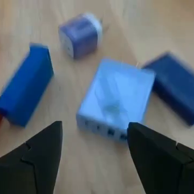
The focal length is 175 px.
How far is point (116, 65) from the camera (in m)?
0.141
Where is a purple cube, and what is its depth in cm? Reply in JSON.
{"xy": [81, 33], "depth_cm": 15.9}
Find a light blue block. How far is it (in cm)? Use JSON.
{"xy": [117, 100], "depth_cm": 12.5}
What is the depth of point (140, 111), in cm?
12.2
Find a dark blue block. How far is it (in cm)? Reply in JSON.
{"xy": [184, 87], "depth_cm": 14.0}
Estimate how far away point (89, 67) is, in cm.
17.5
